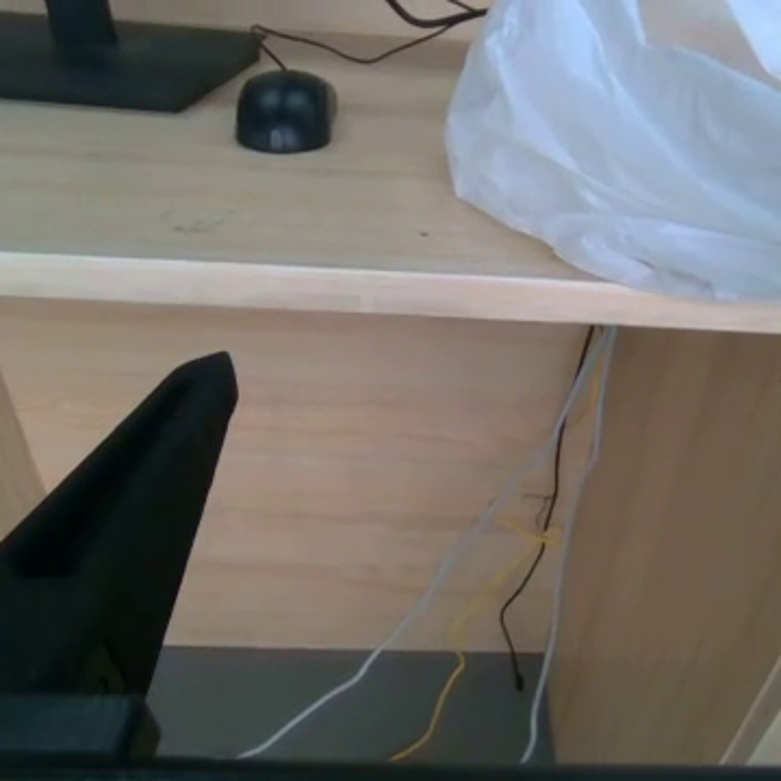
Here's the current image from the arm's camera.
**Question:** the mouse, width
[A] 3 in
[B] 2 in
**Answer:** [B]

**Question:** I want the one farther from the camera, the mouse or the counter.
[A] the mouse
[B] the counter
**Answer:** [A]

